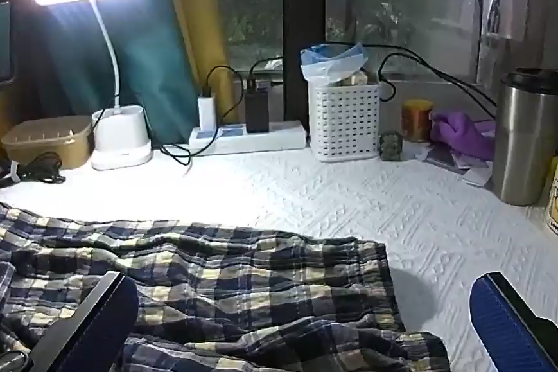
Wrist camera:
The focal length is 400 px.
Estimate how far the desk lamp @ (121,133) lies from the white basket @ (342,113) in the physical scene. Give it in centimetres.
roughly 35.5cm

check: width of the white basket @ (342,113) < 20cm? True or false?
true

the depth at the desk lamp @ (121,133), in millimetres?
roughly 595mm

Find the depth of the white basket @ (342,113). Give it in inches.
roughly 22.1in

